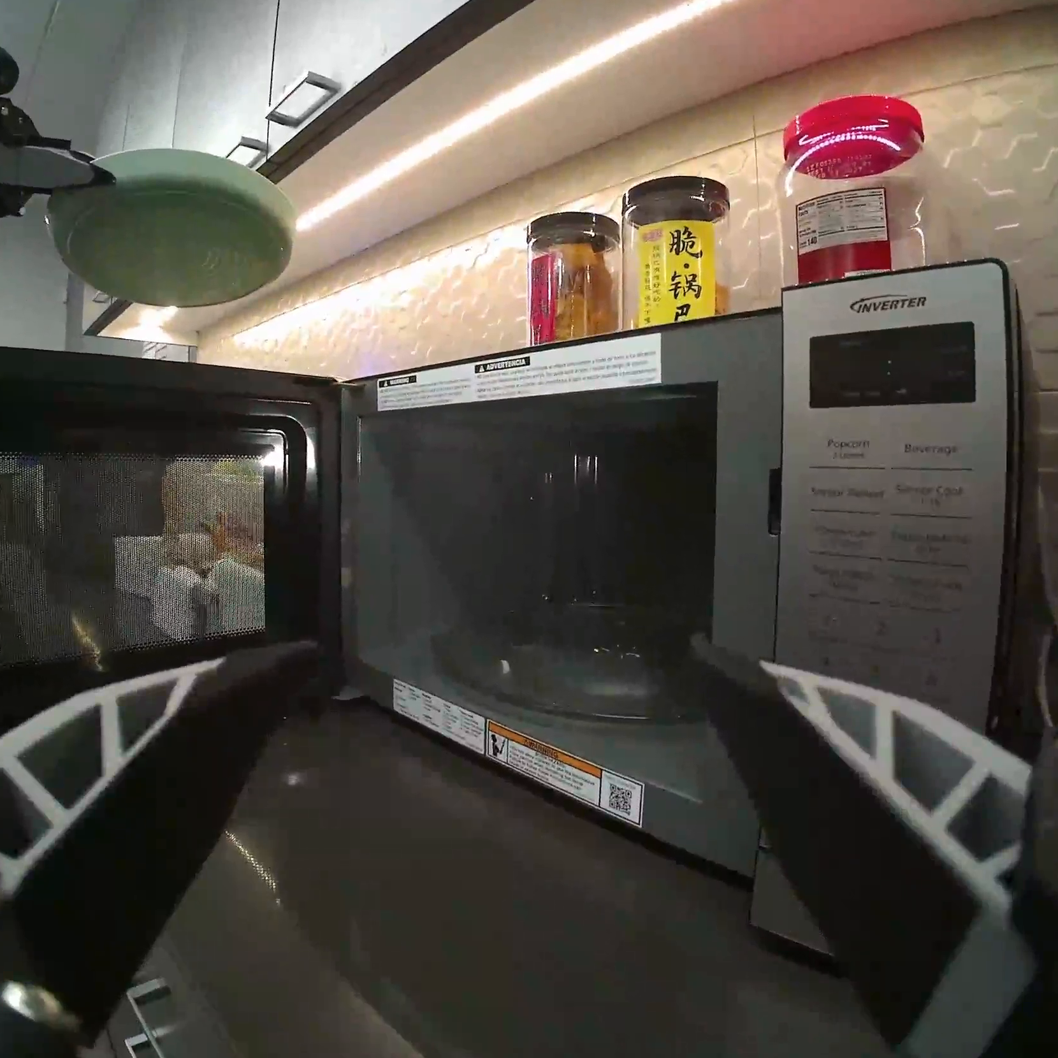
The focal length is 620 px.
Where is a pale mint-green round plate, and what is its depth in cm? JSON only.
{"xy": [188, 227], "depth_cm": 40.4}
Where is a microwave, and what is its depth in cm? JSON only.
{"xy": [505, 539], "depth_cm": 71.3}
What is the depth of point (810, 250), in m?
0.47
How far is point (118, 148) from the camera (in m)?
1.42
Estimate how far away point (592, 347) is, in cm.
37.1
